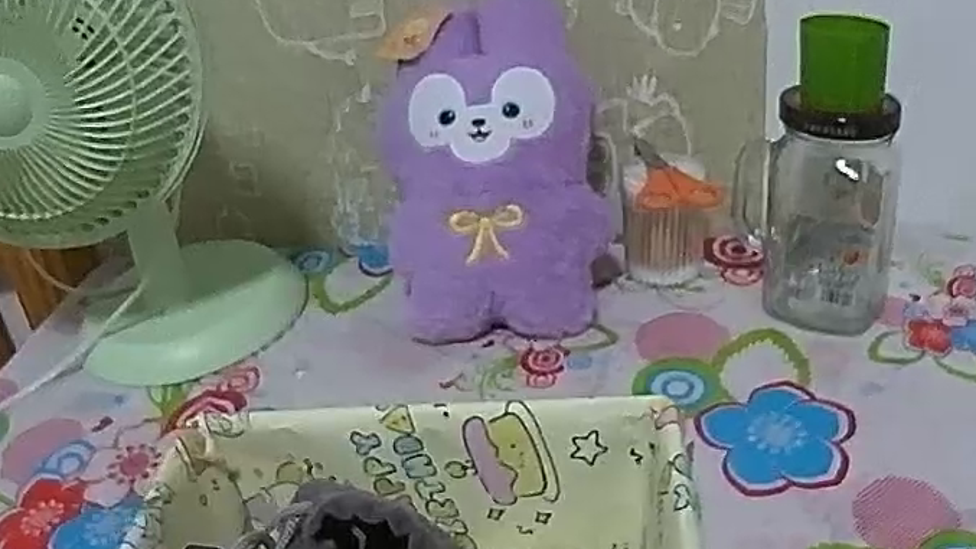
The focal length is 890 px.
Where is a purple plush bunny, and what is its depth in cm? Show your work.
Pixel: (496, 234)
Endpoints: (396, 182), (587, 154)
Size in the image = √((587 - 396)² + (182 - 154)²) = 193 px
Actual size ≈ 12.0 cm
Depth = focal length · actual size / size in the image = 890 · 12.0 / 193 = 55.3 cm
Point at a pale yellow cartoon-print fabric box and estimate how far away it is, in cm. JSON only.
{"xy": [535, 481], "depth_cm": 34.3}
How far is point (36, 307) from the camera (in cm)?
66.8
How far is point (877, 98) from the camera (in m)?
0.470
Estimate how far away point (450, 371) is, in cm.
52.7
